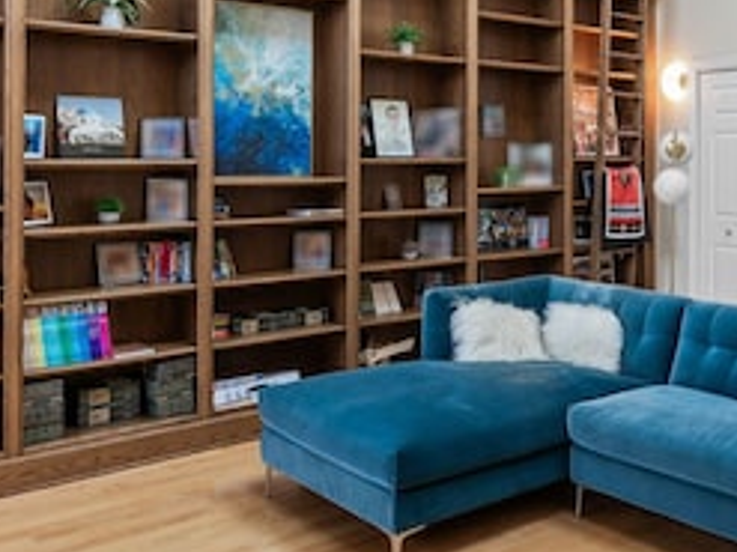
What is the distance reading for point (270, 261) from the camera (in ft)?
16.8

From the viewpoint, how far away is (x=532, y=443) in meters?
3.53

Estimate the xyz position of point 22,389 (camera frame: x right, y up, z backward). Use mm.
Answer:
(-1438, -446, -4112)

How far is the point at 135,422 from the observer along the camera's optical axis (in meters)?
4.53

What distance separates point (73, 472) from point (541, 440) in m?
2.07

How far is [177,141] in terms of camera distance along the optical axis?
177 inches

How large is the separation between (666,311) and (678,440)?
946 mm

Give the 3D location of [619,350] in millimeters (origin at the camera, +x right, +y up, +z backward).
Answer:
(1131, -323, -4101)

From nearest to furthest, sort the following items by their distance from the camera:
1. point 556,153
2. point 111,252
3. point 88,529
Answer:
point 88,529
point 111,252
point 556,153

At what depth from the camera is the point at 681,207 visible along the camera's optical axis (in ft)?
20.7

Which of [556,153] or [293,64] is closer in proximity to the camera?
[293,64]

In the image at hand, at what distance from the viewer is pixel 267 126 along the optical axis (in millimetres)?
4849

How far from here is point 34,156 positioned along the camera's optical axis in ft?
13.4

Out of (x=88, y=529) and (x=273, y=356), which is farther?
(x=273, y=356)

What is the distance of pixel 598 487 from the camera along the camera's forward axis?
11.6 ft

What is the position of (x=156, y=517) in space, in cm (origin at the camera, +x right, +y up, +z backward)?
(-80, -91, -383)

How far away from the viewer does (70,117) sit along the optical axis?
168 inches

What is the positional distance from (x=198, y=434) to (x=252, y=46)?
6.42ft

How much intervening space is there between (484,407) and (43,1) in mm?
2701

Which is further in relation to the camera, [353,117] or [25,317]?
[353,117]

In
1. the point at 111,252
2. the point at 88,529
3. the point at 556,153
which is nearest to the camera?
the point at 88,529

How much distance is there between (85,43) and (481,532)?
111 inches

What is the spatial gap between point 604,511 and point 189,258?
2.22 m
